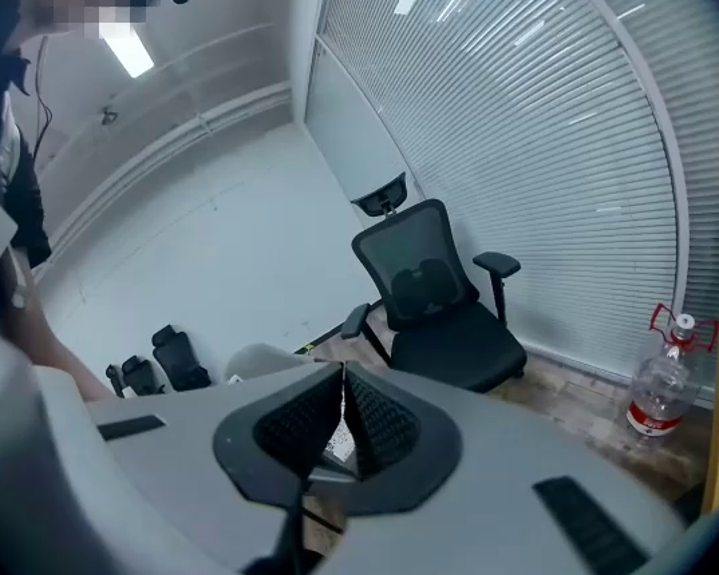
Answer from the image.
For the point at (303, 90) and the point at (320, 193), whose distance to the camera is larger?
The point at (320, 193).
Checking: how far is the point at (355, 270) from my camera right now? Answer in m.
About 2.42m.
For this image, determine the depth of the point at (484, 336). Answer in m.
About 0.72m.
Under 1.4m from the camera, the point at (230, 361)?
Yes.
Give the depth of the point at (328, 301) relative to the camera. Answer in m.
About 2.39m.
